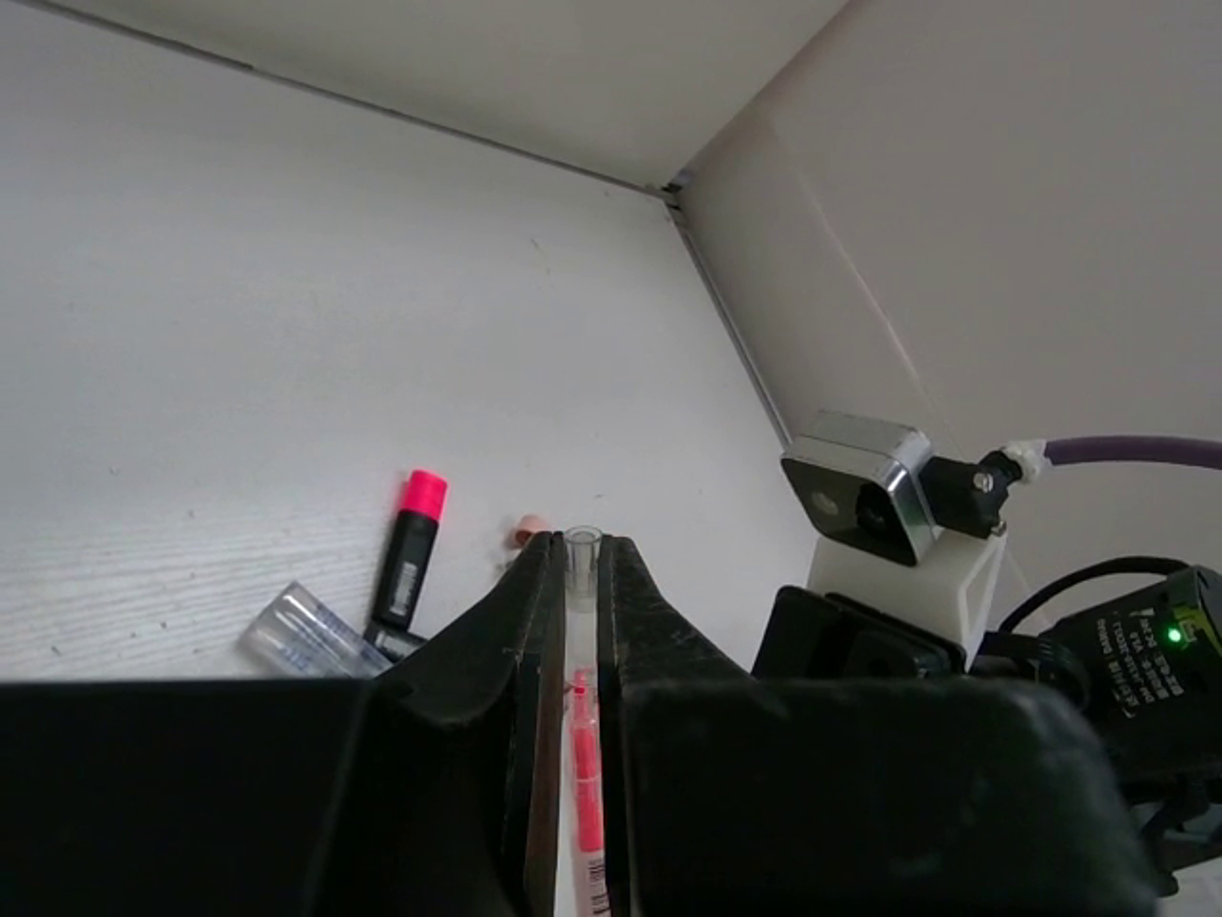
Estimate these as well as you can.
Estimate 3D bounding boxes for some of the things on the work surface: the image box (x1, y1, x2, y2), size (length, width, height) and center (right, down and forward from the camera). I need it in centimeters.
small pink object: [399, 470, 447, 522], [2.7, 2.5, 1.6], [-12.3, 2.5, 48.3] cm

